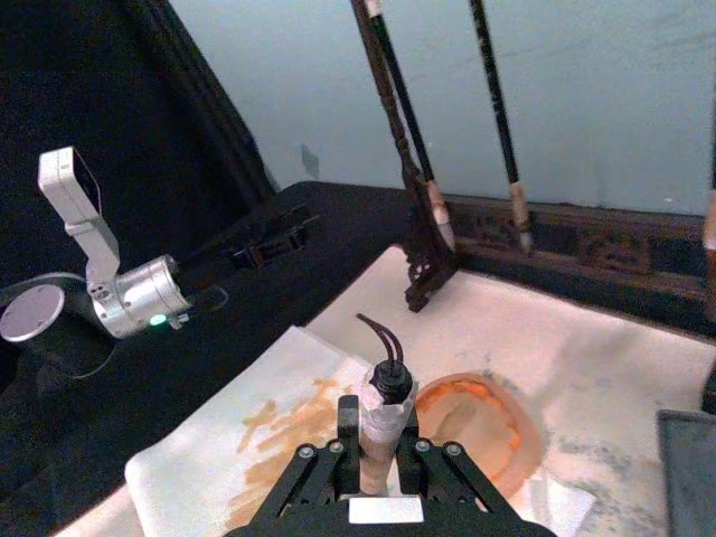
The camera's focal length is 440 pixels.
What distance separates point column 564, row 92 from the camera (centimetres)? about 43.6 cm
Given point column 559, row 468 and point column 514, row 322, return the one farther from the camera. point column 514, row 322
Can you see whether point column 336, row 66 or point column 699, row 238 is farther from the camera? point column 336, row 66
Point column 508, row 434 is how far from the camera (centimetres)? about 30.0 cm
